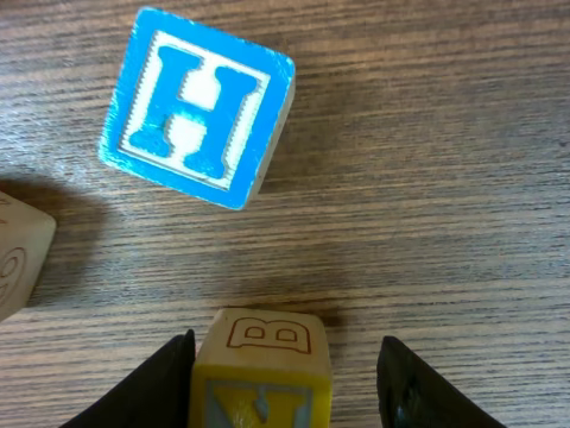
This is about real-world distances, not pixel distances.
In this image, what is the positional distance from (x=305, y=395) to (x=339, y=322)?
36 millimetres

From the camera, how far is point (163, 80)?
0.074 metres

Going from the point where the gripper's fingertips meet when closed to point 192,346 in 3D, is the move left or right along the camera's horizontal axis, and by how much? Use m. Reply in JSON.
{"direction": "left", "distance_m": 0.023}

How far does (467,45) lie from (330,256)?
2.63 inches

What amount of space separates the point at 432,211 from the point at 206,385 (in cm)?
7.3

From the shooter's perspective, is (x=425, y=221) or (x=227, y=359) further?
(x=425, y=221)

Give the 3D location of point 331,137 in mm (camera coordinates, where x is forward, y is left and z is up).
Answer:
(105, -13, 21)

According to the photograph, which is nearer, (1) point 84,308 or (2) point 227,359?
(2) point 227,359

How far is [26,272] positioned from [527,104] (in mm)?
142

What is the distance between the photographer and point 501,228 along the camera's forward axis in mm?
107

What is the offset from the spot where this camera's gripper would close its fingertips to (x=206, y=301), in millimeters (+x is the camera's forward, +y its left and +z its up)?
(17, 23, 9)

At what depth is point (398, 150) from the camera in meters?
0.104

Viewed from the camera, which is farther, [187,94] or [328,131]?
[328,131]

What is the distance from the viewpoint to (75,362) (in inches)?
4.52

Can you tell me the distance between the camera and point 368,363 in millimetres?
113

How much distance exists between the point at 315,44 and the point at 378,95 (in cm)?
2.1

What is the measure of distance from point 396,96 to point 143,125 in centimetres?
6.5

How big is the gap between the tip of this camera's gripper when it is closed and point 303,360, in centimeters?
1.3

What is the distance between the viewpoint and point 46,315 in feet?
0.371

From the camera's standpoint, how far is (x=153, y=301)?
11.2 cm

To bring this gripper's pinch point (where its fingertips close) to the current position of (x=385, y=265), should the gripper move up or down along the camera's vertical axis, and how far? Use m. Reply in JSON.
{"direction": "up", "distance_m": 0.020}

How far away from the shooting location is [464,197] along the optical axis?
0.106 m

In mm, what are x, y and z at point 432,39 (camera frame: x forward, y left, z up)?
(100, -39, 46)

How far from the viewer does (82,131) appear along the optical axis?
0.106 m

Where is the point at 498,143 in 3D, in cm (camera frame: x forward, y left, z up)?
(10.4, -5.8, 1.9)
